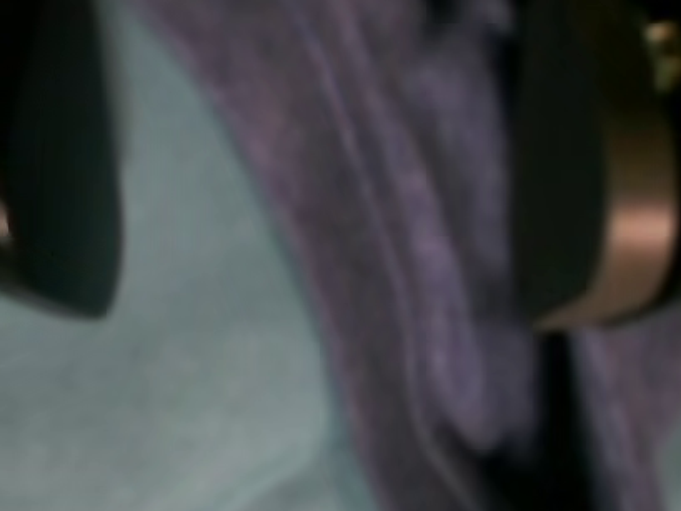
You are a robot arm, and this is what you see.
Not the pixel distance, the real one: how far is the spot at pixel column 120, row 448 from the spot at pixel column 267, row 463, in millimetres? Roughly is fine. 30 millimeters or so.
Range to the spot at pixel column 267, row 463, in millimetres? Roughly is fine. Looks like 166 millimeters.
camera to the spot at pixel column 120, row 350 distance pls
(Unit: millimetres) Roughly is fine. The spot at pixel column 120, row 350 sits about 144 millimeters away.
